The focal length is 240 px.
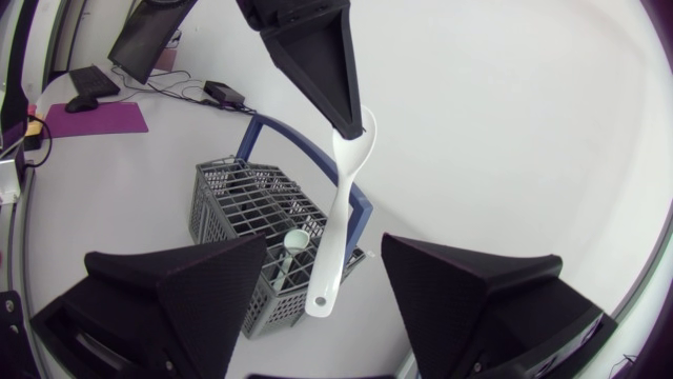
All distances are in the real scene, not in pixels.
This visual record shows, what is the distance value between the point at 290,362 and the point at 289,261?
0.143m

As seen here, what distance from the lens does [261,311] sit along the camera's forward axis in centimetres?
20.3

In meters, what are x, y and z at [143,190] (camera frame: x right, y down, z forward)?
(-0.339, 0.023, 0.348)

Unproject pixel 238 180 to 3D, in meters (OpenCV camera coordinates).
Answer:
(-0.117, 0.004, 0.300)

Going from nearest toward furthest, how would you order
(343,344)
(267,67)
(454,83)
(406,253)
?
1. (406,253)
2. (343,344)
3. (454,83)
4. (267,67)

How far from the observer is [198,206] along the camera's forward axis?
11.70 inches

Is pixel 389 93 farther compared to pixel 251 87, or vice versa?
pixel 251 87

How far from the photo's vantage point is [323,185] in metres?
0.716

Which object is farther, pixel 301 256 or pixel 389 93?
pixel 389 93

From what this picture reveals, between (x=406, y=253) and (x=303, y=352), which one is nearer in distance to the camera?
(x=406, y=253)

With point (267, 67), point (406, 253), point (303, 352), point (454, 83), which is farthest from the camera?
point (267, 67)

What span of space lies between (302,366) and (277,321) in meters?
0.077

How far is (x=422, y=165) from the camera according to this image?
2.297ft

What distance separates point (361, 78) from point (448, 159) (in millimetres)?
400

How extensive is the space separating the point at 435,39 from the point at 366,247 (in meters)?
0.665

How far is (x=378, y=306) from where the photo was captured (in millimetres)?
373

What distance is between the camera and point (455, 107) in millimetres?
623

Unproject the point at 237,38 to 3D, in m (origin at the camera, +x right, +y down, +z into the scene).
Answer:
(-0.513, -0.795, 1.134)

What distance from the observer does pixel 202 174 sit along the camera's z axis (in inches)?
11.19

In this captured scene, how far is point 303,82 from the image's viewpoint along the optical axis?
0.382ft

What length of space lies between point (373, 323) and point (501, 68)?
0.743 m

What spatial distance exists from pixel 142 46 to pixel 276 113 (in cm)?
68.0

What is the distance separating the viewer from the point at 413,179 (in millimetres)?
718
